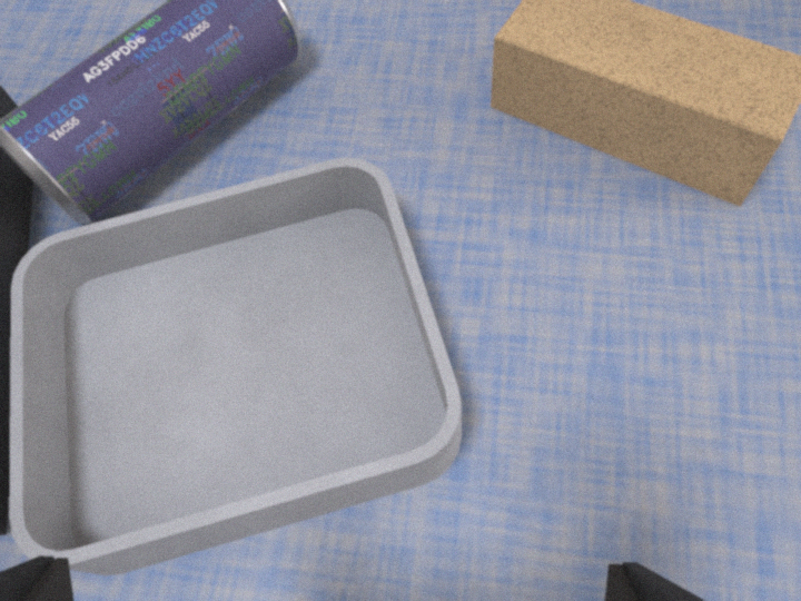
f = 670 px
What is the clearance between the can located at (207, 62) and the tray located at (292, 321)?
About 1.6 cm
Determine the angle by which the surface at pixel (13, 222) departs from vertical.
About 0 deg
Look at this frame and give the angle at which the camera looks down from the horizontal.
About 63 deg
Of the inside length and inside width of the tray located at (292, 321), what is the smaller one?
About 11.8 cm
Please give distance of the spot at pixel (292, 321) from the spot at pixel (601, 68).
About 16.0 cm
